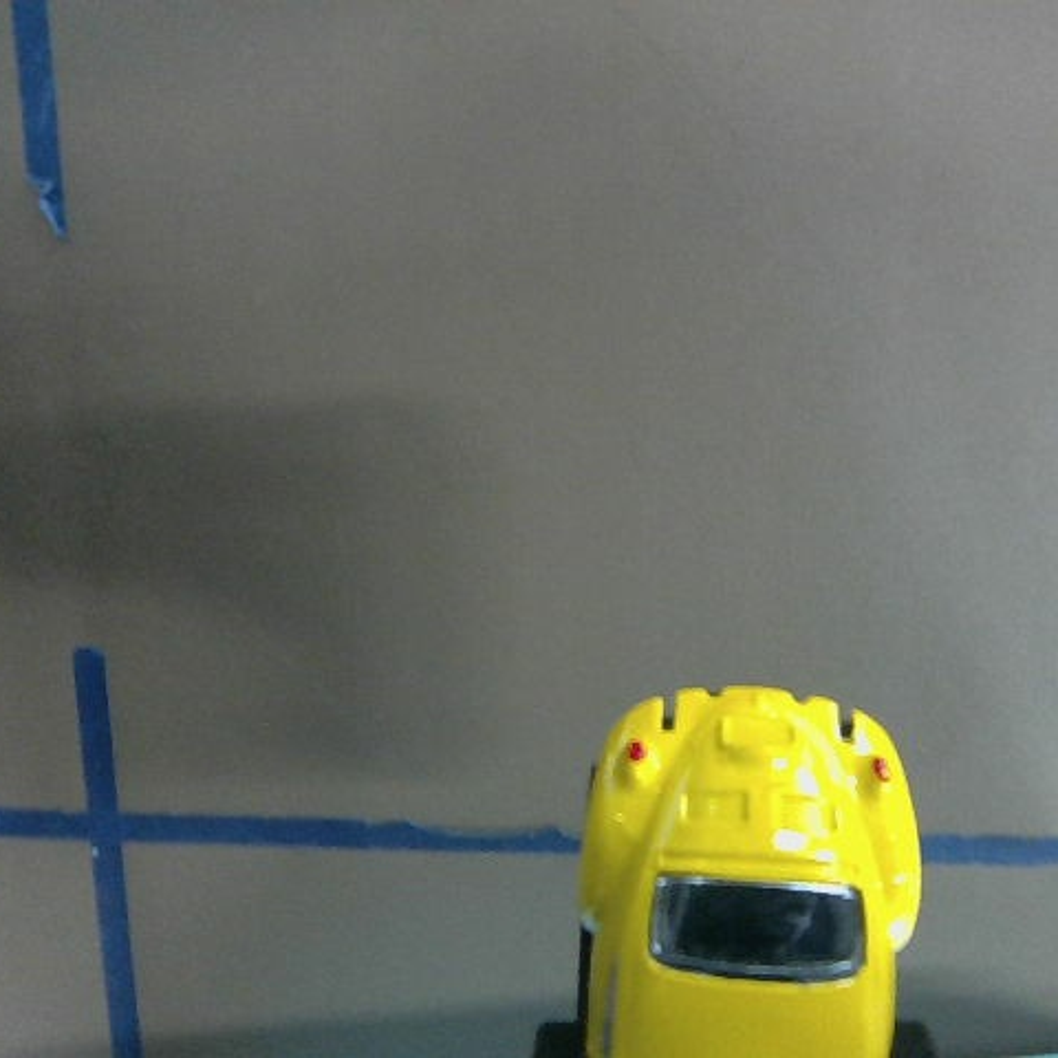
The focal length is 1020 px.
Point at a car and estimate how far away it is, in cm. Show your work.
Location: (759, 816)
Endpoints: (580, 871), (920, 871)
Size in the image = 920 - 580 = 340 px
Physical size ≈ 5.0 cm
Depth = focal length × physical size / size in the image = 1020 × 5.0 / 340 = 15.0 cm
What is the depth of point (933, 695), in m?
0.297
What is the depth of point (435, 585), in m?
0.299
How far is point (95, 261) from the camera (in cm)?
28.8
